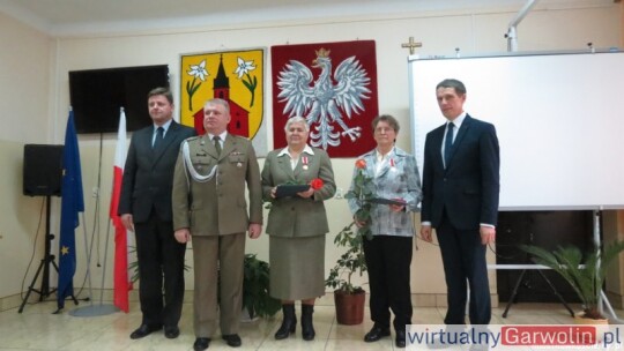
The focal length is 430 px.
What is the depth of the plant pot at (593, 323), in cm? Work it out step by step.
Opposite edges: (577, 313), (601, 331)
Physical size ≈ 18.0 cm
Size in the image = √((601 − 577)² + (331 − 313)²) = 30 px
Depth = focal length × physical size ÷ size in the image = 430 × 18.0 ÷ 30 = 258.0 cm
